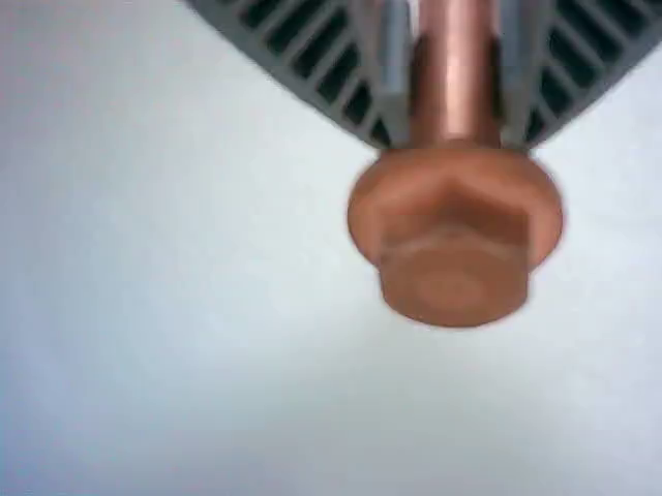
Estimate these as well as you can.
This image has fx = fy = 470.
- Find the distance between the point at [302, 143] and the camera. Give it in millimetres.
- 140 mm.
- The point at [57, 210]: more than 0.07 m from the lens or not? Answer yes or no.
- Yes.
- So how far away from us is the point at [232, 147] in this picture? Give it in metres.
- 0.145 m.
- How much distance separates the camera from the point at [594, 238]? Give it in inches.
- 5.5 in.
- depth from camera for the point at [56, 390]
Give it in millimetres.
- 221 mm.
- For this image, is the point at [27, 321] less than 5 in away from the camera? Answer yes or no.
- No.
